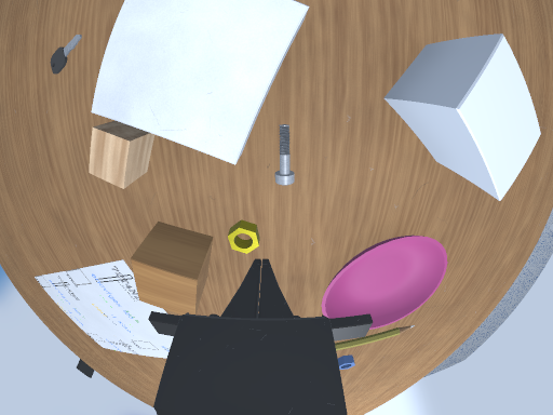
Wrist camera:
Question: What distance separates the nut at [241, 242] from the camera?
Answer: Approx. 6.1 inches.

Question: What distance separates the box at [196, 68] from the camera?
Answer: Approx. 3.3 inches.

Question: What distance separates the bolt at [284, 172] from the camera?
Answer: Approx. 5.0 inches.

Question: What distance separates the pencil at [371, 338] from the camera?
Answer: Approx. 8.9 inches.

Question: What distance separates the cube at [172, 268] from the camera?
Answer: Approx. 4.7 inches.

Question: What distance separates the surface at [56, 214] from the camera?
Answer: Approx. 5.9 inches.

